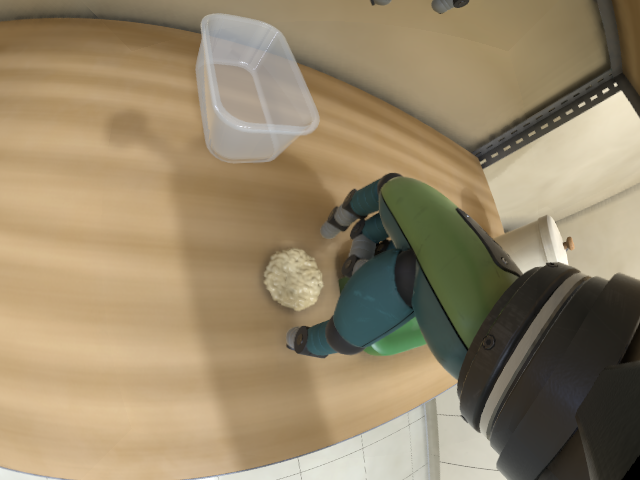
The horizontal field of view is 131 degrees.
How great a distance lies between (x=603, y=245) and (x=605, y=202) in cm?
27.0

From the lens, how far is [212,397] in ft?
0.516

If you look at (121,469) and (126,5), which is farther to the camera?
(126,5)

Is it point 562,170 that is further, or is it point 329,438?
point 562,170

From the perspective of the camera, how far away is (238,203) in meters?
0.218

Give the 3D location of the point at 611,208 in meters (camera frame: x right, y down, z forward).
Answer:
(1.802, -0.195, 1.036)

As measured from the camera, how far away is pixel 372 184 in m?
0.151

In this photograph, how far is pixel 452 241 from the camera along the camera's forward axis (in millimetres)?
85

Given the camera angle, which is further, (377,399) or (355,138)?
(355,138)

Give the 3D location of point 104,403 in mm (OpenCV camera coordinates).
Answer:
(-135, 102, 116)

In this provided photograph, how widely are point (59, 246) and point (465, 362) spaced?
0.227 m

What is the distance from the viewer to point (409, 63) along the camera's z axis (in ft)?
1.186

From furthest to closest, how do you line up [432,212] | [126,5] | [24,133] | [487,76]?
[487,76] > [126,5] > [24,133] > [432,212]

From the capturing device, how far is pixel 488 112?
1.545 ft

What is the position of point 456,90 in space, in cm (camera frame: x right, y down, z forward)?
(24.9, -27.3, 41.6)

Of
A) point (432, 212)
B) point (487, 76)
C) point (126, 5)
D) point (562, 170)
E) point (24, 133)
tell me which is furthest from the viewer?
point (562, 170)

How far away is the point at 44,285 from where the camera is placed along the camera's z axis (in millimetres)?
116

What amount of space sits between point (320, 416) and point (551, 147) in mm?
889

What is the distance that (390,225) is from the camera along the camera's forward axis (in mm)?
115

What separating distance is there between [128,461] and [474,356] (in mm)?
203

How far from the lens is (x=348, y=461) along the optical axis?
117.4cm

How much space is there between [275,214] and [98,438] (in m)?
0.221

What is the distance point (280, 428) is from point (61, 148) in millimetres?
274
